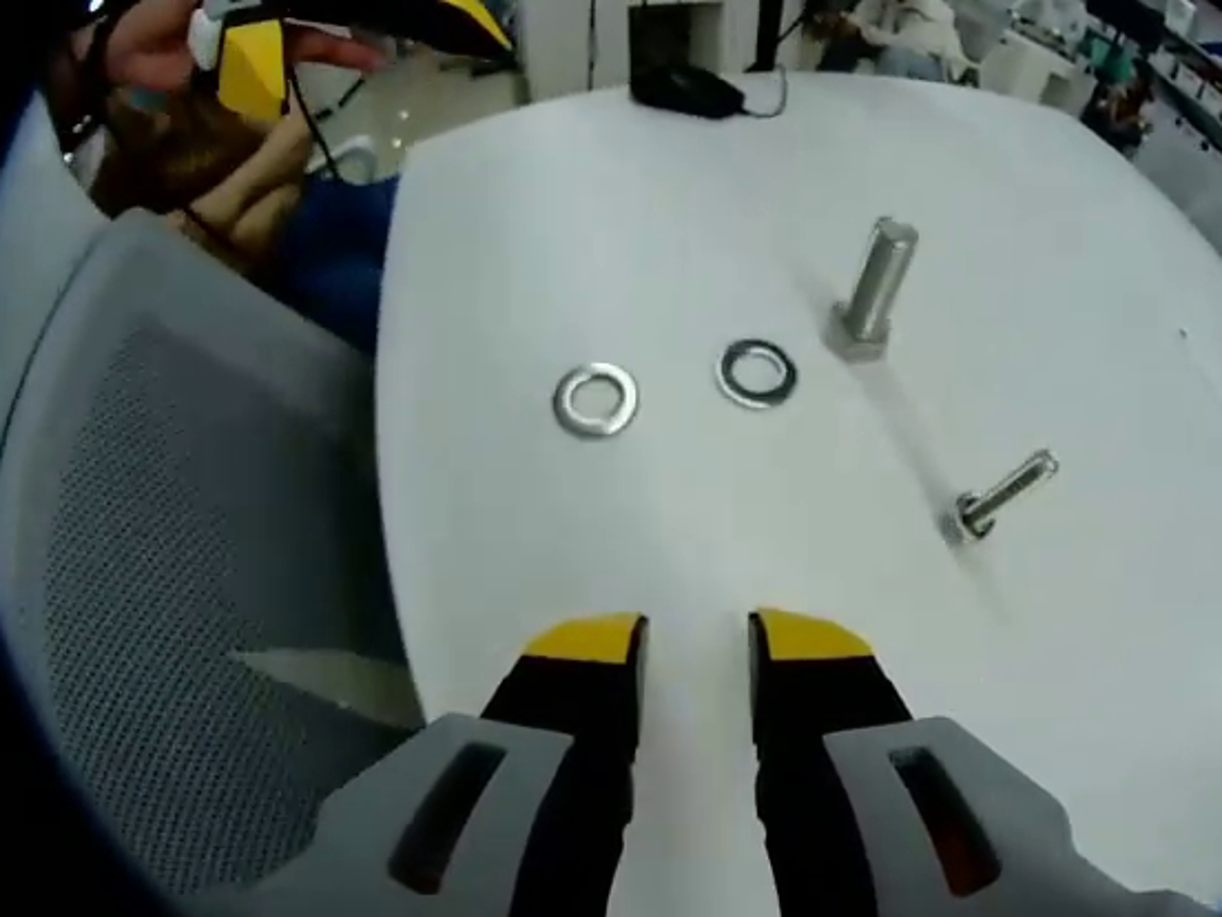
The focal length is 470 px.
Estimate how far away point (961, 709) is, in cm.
12.2
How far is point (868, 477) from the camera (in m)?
0.176
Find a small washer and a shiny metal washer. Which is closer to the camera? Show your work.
Small washer: at (747, 348), depth: about 21.0 cm
Shiny metal washer: at (585, 426), depth: about 18.9 cm
Compare the depths: 18.9 < 21.0
Closer to the camera: shiny metal washer
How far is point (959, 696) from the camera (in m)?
0.125
